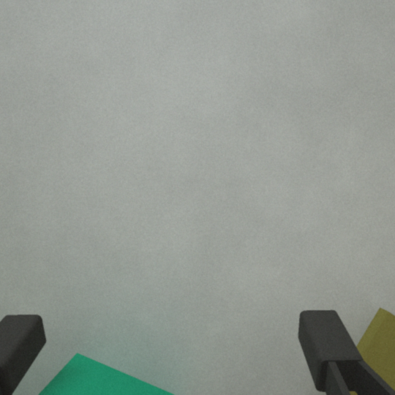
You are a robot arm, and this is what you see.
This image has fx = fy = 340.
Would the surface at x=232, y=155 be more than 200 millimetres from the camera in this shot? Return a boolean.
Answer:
false
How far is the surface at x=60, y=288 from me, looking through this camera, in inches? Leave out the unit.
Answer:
4.7
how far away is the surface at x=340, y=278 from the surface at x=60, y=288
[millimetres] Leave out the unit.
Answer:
97
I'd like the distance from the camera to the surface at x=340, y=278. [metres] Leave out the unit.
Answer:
0.118
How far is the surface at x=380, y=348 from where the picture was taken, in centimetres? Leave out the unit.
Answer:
11.1
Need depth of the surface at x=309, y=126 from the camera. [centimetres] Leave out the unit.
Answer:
12.1
